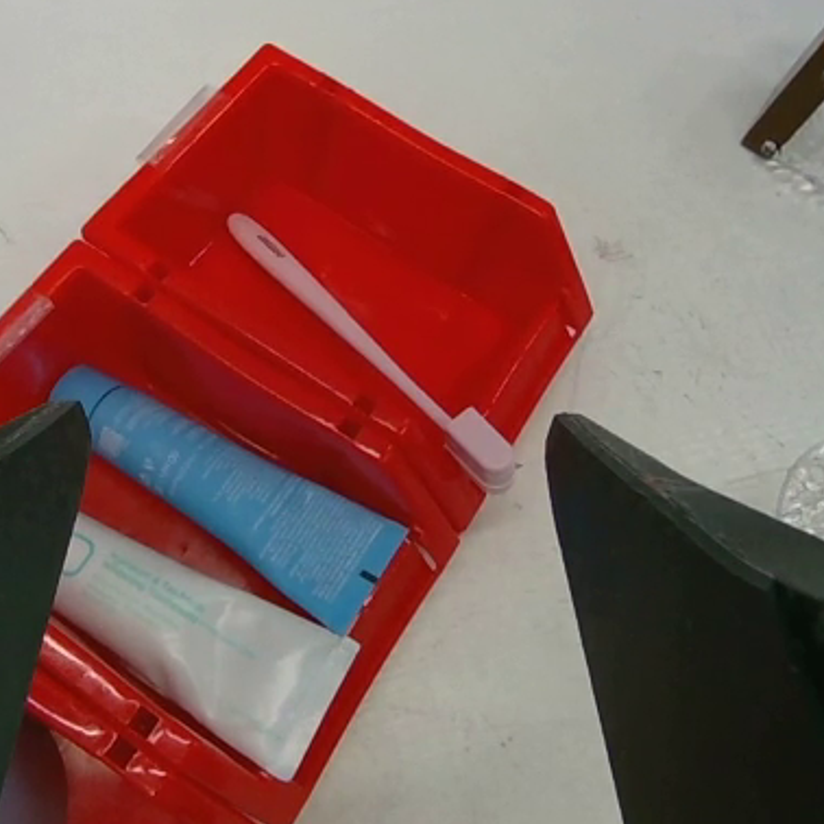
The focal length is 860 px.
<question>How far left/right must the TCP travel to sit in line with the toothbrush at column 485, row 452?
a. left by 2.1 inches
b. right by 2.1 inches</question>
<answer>b. right by 2.1 inches</answer>
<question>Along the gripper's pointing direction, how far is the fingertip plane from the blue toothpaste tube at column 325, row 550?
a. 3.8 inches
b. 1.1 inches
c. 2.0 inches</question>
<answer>c. 2.0 inches</answer>
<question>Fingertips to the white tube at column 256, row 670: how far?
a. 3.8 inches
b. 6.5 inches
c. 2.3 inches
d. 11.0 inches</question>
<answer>b. 6.5 inches</answer>
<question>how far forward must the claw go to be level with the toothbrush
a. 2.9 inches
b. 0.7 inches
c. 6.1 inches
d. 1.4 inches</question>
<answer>a. 2.9 inches</answer>
